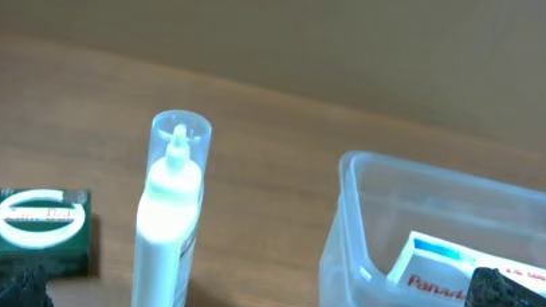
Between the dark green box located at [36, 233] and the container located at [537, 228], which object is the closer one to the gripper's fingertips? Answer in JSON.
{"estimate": "dark green box"}
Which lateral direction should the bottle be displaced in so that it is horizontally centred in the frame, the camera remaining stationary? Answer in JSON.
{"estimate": "right"}
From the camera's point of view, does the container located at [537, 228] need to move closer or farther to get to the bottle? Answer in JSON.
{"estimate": "closer"}
